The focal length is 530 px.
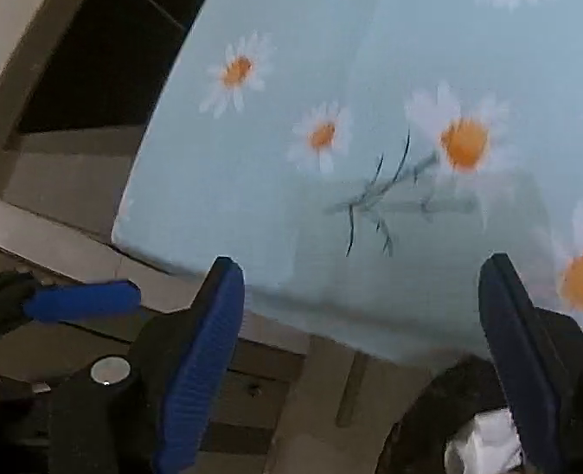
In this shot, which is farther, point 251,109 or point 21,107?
point 21,107

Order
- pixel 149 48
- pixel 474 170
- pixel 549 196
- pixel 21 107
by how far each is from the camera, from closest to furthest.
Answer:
pixel 549 196
pixel 474 170
pixel 21 107
pixel 149 48

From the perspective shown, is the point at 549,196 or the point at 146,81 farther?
the point at 146,81

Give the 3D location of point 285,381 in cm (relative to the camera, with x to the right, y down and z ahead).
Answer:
(-2.1, 34.8, 125.0)

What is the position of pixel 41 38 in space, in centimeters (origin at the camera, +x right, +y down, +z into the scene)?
(-38.6, -27.8, 69.9)

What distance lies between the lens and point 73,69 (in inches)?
27.63

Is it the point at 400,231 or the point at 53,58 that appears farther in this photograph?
the point at 53,58

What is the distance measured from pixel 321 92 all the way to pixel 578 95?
13.2 cm

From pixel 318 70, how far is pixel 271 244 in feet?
0.316

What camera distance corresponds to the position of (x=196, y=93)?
0.344 meters

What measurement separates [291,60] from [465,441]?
1.472 ft

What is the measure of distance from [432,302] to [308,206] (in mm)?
80

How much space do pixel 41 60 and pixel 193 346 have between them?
73.5 cm

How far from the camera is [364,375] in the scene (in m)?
1.166

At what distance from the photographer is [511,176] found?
0.587ft

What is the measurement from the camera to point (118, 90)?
2.479 feet

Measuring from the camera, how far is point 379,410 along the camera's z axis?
3.649 feet

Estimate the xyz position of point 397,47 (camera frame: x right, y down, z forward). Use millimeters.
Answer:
(50, -90, 239)

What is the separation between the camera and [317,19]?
0.288 metres

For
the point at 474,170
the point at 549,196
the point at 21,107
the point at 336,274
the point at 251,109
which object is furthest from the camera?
the point at 21,107

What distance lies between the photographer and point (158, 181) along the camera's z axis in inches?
13.15

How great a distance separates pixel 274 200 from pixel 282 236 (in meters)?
0.021

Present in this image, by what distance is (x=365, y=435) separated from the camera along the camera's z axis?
3.657 feet
